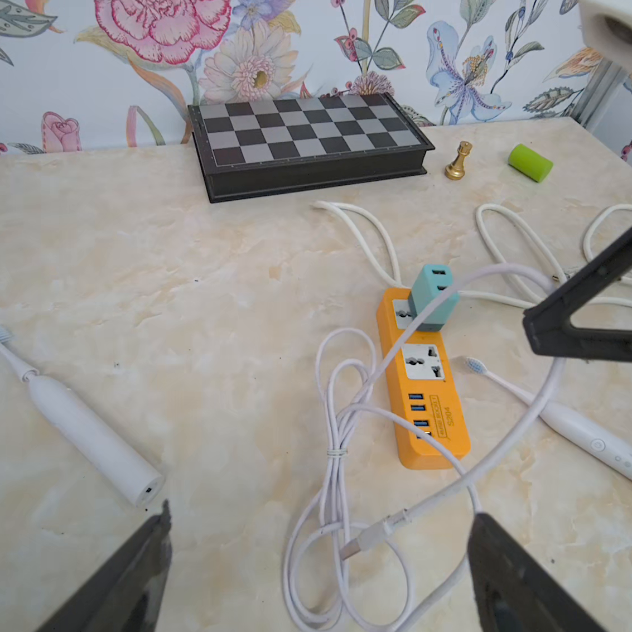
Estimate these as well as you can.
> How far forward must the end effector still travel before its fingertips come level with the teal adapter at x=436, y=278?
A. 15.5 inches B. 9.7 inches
B
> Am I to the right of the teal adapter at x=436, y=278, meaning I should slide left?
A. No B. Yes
A
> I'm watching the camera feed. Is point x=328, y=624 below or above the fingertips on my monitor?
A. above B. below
B
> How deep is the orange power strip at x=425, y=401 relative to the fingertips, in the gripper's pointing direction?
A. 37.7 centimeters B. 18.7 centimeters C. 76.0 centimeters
B
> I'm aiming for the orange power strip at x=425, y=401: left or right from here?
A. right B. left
A
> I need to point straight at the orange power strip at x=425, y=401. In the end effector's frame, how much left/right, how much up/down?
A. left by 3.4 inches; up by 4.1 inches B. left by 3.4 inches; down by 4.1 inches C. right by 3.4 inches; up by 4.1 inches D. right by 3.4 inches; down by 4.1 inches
D
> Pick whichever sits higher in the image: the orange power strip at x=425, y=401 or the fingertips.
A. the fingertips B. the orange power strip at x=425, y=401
B
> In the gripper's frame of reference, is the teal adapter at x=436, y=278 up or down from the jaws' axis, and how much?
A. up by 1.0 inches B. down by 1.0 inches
B
